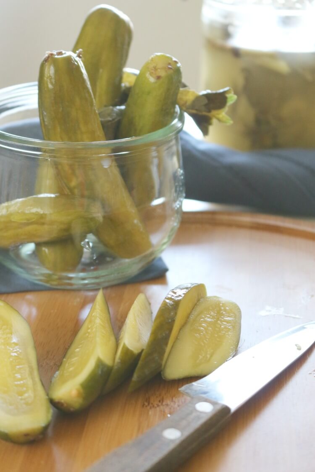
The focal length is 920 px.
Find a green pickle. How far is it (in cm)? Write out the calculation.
Position in the image: (77, 168)
Endpoints: (47, 53), (131, 256)
Size in the image = √((131 − 47)² + (256 − 53)²) = 220 px
True size ≈ 11.0 cm
Distance from the camera = focal length × true size ÷ size in the image = 920 × 11.0 ÷ 220 = 46.0 cm
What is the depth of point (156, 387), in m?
0.425
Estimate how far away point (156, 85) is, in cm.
47.2
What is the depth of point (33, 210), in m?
0.464
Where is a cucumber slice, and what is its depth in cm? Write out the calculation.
Position in the image: (86, 361)
Endpoints: (66, 411), (102, 290)
Size in the image = √((102 − 66)² + (411 − 290)²) = 126 px
True size ≈ 5.5 cm
Distance from the camera = focal length × true size ÷ size in the image = 920 × 5.5 ÷ 126 = 40.2 cm
